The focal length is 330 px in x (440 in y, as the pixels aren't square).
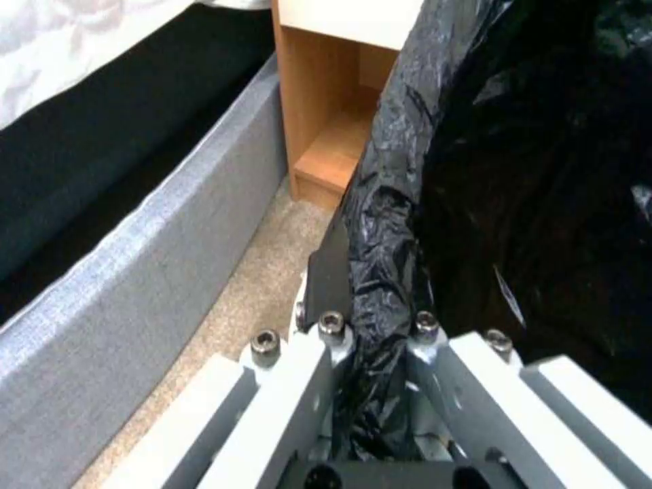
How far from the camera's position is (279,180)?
70.4 centimetres

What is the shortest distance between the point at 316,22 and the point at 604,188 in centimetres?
40.3

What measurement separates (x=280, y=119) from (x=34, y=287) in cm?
43.6

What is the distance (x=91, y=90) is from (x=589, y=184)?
454 mm

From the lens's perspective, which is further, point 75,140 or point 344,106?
point 344,106

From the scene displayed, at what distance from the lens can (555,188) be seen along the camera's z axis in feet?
0.649

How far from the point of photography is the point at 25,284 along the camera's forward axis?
0.352m

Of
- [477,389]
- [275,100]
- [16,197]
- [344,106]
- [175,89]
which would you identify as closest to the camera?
[477,389]

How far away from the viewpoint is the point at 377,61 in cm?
78.6

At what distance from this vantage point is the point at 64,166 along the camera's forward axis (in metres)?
0.357

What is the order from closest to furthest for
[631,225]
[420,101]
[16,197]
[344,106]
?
[420,101] → [631,225] → [16,197] → [344,106]

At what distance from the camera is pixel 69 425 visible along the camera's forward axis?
0.392 metres

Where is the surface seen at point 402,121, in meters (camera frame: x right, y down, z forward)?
(0.029, -0.034, 0.124)

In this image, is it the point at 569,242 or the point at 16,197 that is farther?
the point at 16,197

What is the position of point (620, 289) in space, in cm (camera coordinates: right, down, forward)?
(17.3, 2.0, 19.3)

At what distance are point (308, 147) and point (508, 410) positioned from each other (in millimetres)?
656

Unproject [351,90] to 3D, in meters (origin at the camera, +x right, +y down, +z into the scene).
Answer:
(0.062, -0.276, 0.799)

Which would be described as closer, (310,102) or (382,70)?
(310,102)

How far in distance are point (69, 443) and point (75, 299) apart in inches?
5.67

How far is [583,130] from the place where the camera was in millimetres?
184

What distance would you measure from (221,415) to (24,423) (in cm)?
42.3

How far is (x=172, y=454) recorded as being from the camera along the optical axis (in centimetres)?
6.3

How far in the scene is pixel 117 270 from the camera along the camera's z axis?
393 mm
